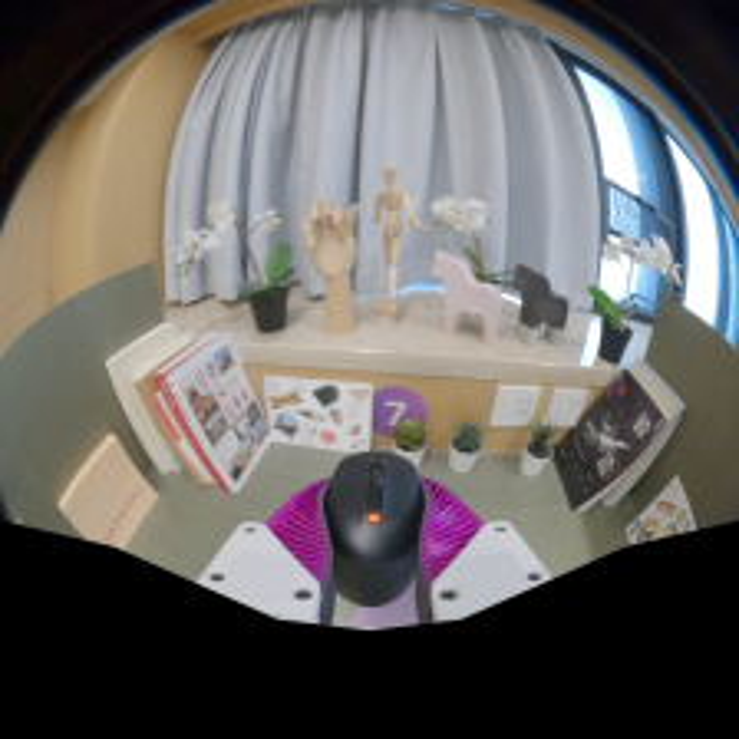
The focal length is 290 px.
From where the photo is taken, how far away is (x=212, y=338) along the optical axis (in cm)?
46.7

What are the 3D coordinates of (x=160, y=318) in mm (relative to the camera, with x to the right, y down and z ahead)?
(-439, -105, 477)

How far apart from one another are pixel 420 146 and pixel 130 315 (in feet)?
2.67

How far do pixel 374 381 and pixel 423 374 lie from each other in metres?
0.09

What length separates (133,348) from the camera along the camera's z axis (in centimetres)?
39.3

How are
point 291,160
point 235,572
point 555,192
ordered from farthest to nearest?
point 291,160 > point 555,192 > point 235,572

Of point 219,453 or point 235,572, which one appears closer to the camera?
point 235,572

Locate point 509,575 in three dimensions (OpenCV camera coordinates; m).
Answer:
(0.043, 0.064, 0.063)

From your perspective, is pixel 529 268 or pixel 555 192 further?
pixel 555 192

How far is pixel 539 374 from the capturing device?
0.45 m

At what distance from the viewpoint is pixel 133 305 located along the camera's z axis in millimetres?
399

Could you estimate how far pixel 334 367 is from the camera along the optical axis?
1.649 ft

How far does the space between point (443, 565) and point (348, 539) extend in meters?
0.04

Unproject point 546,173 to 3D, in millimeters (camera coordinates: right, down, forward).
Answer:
(497, -552, 548)

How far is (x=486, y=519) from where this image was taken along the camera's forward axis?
410 millimetres

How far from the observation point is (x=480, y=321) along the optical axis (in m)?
0.62

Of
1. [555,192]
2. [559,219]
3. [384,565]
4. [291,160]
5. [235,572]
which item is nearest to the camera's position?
[235,572]

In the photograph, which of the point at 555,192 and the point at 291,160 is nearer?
the point at 555,192

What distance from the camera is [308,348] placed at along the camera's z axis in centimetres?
49.5

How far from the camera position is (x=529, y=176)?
0.59 metres

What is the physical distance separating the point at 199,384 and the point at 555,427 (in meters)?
0.67

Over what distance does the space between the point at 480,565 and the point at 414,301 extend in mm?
712

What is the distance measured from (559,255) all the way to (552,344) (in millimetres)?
358
